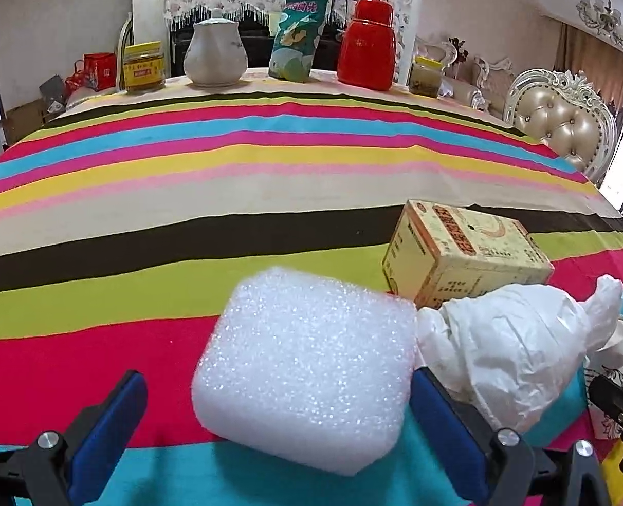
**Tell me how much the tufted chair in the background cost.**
Can't tell from the photo

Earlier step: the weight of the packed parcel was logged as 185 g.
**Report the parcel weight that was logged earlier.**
185 g

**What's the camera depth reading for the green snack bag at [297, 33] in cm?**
60.6 centimetres, roughly.

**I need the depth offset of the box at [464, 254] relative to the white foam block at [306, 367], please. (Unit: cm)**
It's 5.6 centimetres deeper.

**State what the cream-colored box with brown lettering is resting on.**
The cream-colored box is on a striped tablecloth.

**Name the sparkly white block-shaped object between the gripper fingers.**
A piece of white foam

